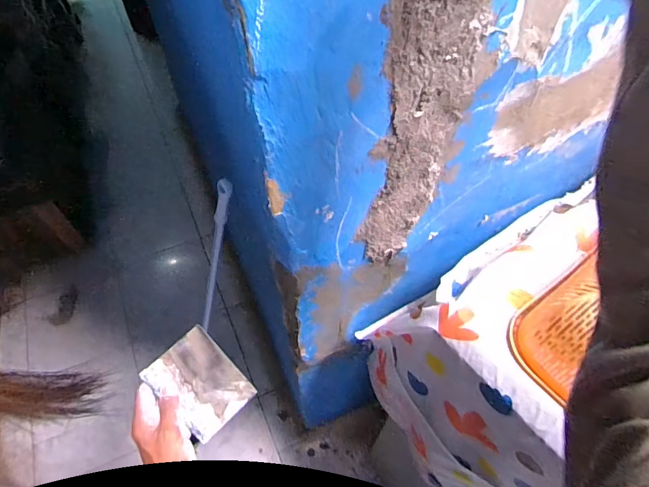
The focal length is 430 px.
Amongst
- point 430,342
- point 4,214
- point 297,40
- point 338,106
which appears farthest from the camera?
point 4,214

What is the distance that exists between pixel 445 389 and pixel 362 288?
0.642 ft

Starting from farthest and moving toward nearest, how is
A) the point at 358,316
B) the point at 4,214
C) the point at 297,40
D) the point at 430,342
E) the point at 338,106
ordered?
the point at 4,214 → the point at 358,316 → the point at 430,342 → the point at 338,106 → the point at 297,40

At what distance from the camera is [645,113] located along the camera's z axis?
0.226 m

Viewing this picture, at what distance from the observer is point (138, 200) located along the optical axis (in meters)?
1.966

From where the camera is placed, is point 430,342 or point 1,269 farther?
point 1,269

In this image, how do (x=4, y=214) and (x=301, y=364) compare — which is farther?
(x=4, y=214)

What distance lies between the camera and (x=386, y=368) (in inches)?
31.04

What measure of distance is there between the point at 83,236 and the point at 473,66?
1955 millimetres

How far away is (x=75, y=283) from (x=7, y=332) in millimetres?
327

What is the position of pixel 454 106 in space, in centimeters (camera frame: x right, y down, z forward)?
(13.2, -14.0, 44.7)

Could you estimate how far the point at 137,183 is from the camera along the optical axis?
6.407 feet

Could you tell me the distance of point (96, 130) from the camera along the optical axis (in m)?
1.862

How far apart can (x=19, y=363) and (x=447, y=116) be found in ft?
6.385

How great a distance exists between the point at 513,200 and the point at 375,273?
0.848 feet

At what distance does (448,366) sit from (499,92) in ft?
1.127

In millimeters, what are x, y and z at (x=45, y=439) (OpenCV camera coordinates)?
(-1030, 725, 1509)

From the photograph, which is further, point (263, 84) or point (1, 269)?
point (1, 269)

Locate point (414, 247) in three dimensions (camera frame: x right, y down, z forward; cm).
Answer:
(13.8, 0.6, 67.2)

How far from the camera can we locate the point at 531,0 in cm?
38.9

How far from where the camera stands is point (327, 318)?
73.6cm

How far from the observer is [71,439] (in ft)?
5.078

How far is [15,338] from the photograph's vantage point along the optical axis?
1.707 meters
